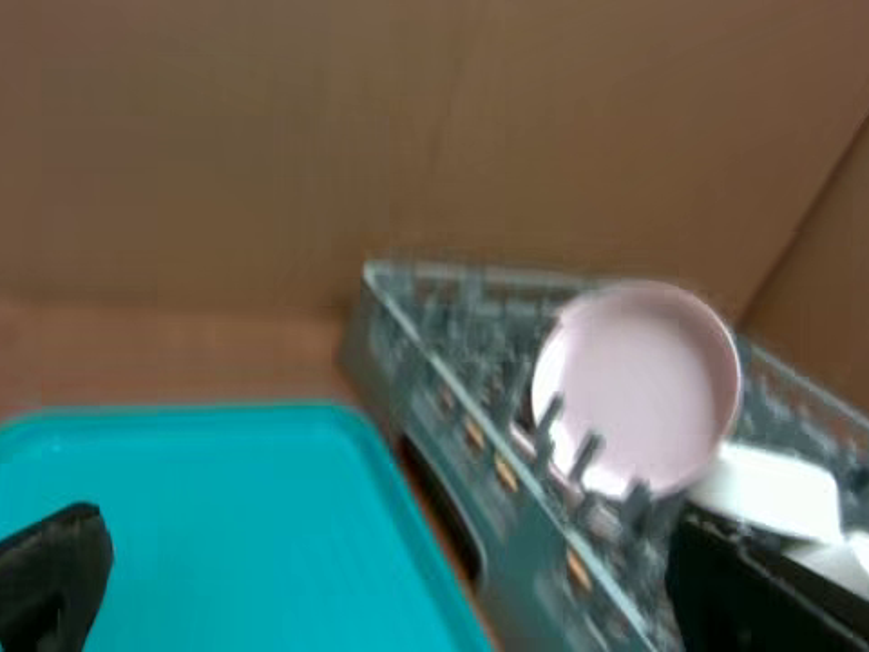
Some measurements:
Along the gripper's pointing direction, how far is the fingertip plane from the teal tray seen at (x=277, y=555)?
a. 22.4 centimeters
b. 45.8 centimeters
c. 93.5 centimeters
a.
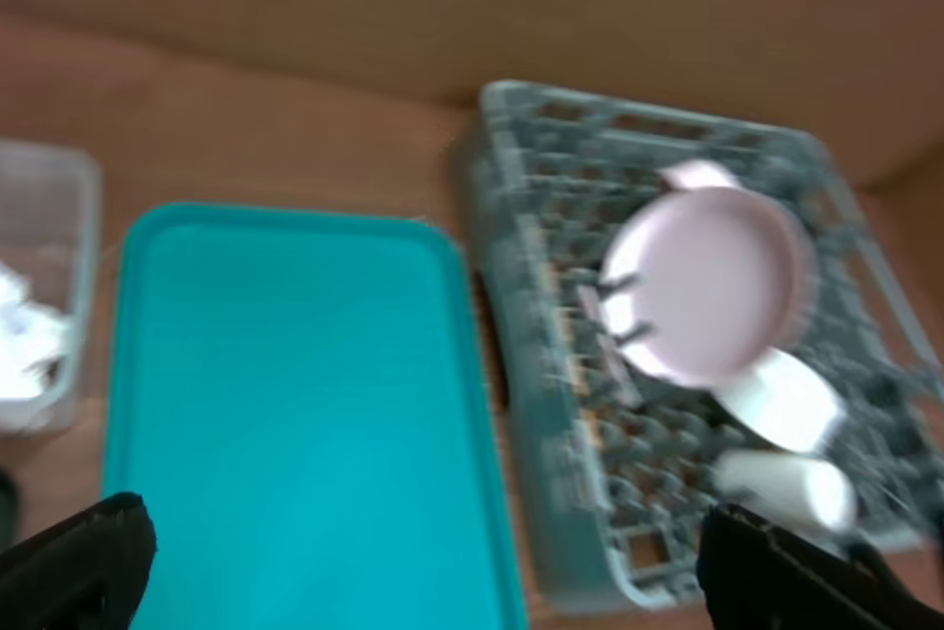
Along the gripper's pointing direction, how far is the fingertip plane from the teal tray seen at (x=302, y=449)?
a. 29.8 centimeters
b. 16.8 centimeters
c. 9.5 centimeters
a.
